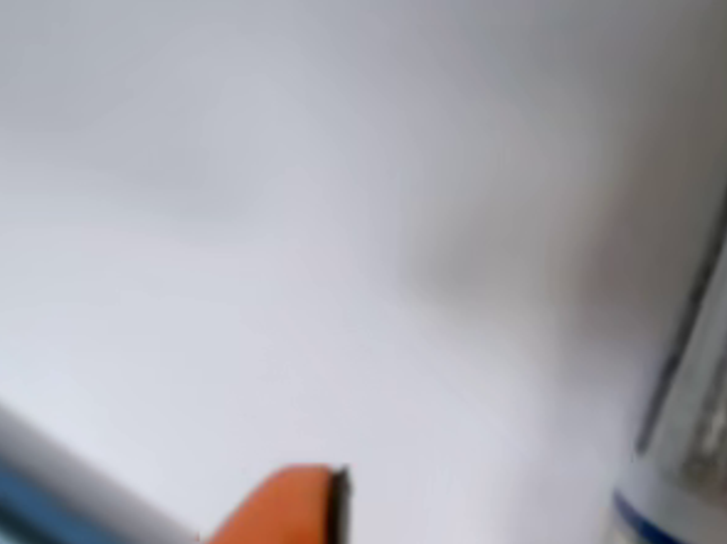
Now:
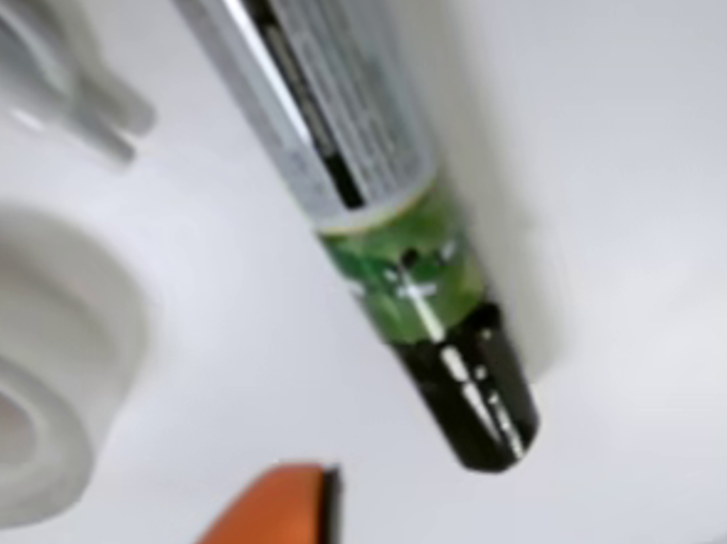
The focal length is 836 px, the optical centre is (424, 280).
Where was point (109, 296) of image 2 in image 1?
out of view
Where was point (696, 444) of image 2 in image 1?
out of view
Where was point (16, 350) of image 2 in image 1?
out of view
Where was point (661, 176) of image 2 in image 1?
out of view
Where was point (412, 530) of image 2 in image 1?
out of view
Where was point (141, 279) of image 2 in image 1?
out of view
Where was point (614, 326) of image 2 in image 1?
out of view
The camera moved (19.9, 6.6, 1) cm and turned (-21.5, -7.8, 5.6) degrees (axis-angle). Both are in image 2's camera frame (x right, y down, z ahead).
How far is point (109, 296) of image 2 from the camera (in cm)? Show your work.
In image 1: out of view, so can't triangulate
Depth ≈ 13.9 cm
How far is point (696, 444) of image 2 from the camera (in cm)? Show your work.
In image 1: out of view, so can't triangulate
Depth ≈ 15.8 cm
